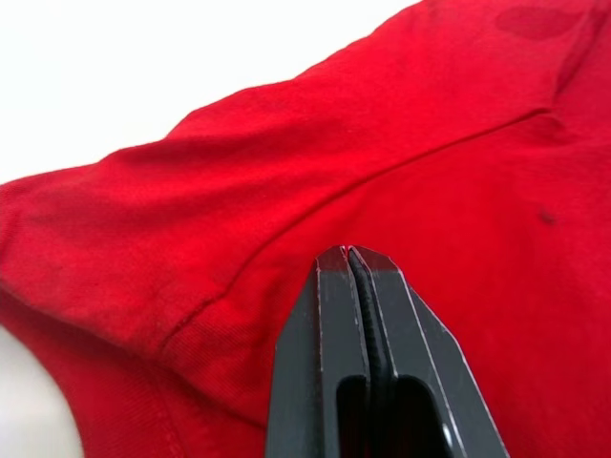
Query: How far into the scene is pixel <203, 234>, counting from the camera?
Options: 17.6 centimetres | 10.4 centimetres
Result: 10.4 centimetres
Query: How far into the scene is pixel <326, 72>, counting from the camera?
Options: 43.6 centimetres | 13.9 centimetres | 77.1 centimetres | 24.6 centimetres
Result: 13.9 centimetres
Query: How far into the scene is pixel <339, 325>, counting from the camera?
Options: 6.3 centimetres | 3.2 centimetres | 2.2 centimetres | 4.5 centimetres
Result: 6.3 centimetres
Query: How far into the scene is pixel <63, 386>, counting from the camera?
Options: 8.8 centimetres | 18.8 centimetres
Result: 8.8 centimetres
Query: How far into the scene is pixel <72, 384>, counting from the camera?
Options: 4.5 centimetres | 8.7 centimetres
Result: 8.7 centimetres
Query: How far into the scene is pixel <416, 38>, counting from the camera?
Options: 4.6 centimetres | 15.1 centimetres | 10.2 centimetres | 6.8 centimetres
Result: 15.1 centimetres
